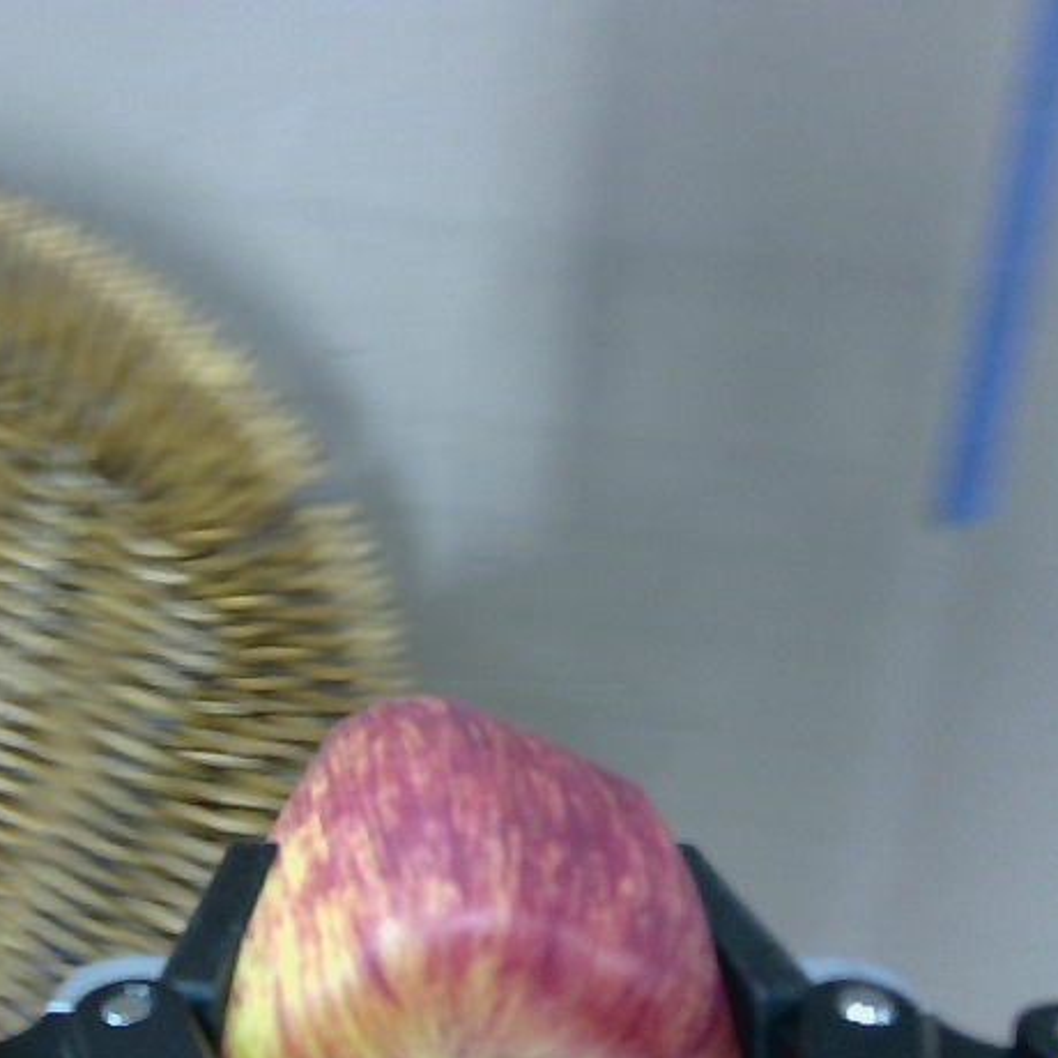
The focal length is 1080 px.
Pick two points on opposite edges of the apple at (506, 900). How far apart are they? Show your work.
Real span ≈ 5.2 cm
Endpoints: (261, 900), (698, 900)
Span in pixels = 698 - 261 = 437 px
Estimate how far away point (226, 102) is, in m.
0.23
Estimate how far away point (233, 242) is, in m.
0.24
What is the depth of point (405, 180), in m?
0.24
